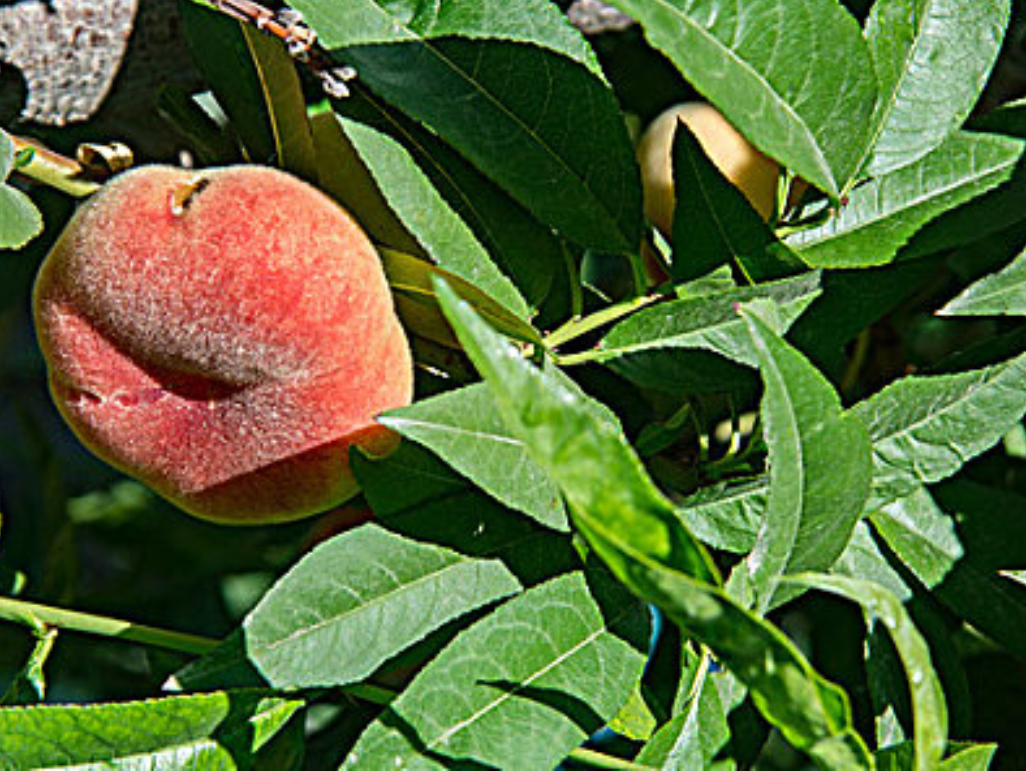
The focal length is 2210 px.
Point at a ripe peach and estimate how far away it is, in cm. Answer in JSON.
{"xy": [222, 339], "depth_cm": 40.6}
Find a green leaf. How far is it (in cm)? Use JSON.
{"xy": [730, 29], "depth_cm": 37.7}
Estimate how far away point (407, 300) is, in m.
0.440
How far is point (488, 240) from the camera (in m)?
0.426
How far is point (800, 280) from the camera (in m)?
0.416
